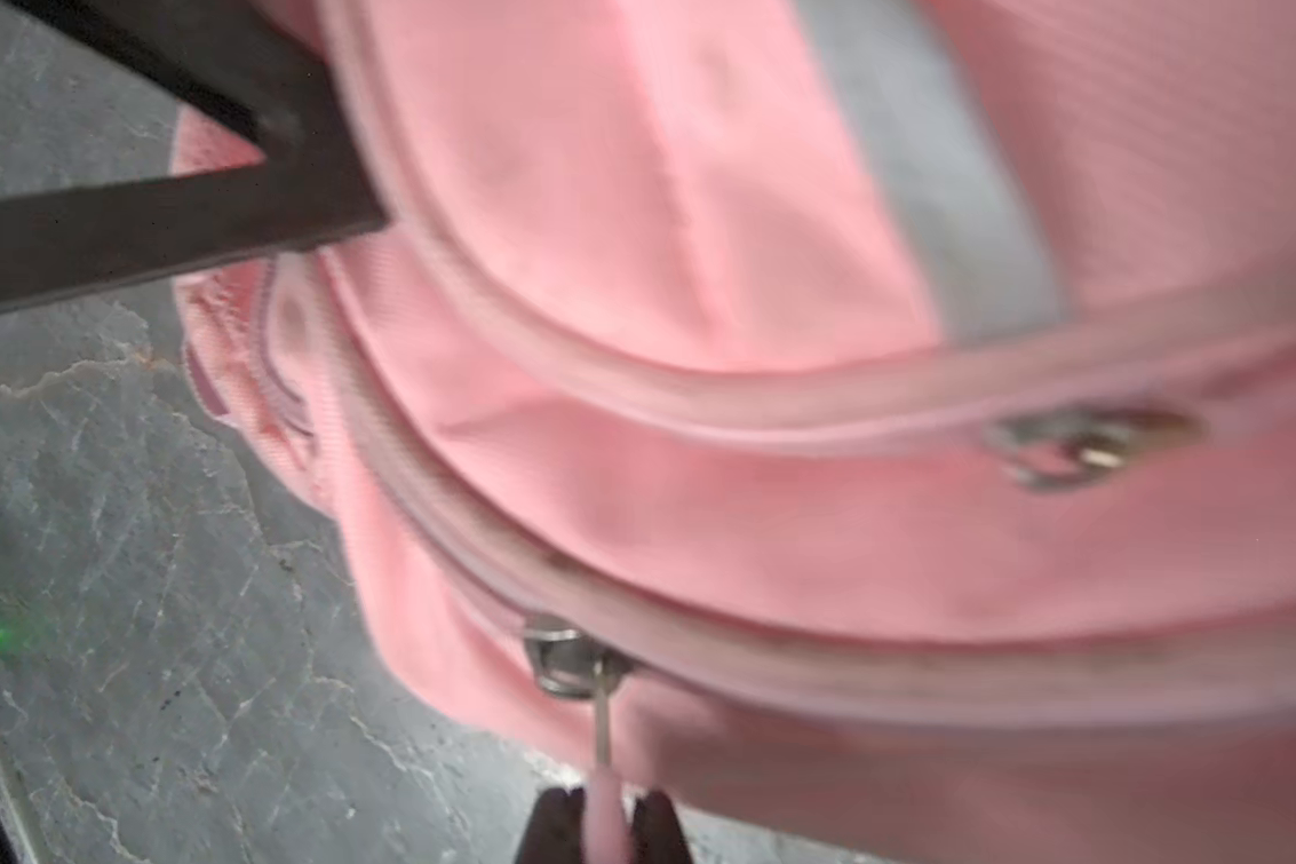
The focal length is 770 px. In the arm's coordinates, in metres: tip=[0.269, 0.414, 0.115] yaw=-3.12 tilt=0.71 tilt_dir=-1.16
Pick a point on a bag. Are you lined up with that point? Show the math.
Bag: at (1036, 320)
Spot straight below the gripper: (731, 676)
Error right in the picture ≈ 0.048 m
Error up in the picture ≈ 0.050 m
Picture right, in the arm's axes = (cos(yaw), sin(yaw)) = (cos(-3.12), sin(-3.12)) = (-1.000, -0.022)
Picture up, in the arm's axes = (-sin(yaw), cos(yaw)) = (0.022, -1.000)
Move = error right · picture right + error up · picture up = 0.048 · (-1.000, -0.022) + 0.050 · (0.022, -1.000) = (-0.047, -0.051) m
Goal = tip + move = (0.269, 0.414) + (-0.047, -0.051) = (0.222, 0.363) m
Distance to move = √((-0.047)² + (-0.051)²) = 0.069 m
Lined up (within 0.02 m)? 0.069 ≥ 0.02, so no
